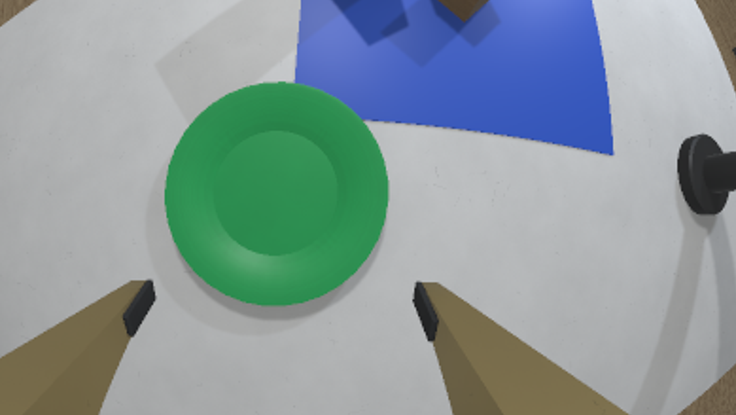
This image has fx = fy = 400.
Q: The surface at 205,247 or the surface at 583,254, farther from camera?
(A) the surface at 205,247
(B) the surface at 583,254
A: B
Q: What's the range from the camera to the plate at 277,194?
(A) 11.9 inches
(B) 24.2 inches
A: A
Q: Measure how far the plate at 277,194 and the surface at 439,387 are from each other.
(A) 8.2 inches
(B) 13.4 inches
(C) 5.1 inches
A: A
Q: What's the camera depth reading for the surface at 78,74?
(A) 49.4 inches
(B) 11.7 inches
(C) 24.0 inches
A: B
